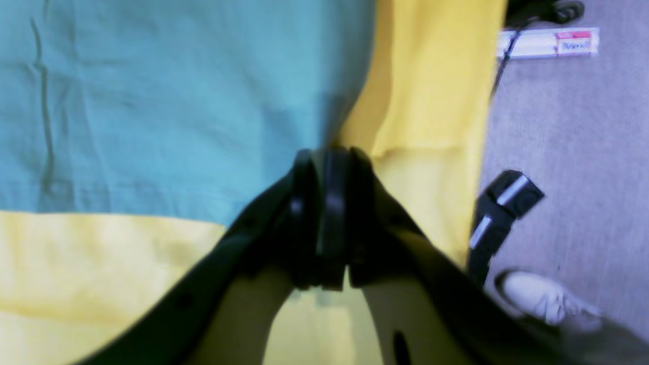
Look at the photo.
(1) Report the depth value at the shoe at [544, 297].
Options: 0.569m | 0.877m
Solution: 0.877m
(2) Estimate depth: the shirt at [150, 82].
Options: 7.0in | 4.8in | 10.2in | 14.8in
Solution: 7.0in
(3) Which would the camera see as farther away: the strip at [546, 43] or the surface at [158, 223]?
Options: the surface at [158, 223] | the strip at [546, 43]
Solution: the strip at [546, 43]
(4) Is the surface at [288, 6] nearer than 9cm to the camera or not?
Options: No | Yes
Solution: No
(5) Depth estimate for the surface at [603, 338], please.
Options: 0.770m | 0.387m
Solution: 0.770m
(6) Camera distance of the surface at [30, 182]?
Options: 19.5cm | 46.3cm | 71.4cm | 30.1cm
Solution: 19.5cm
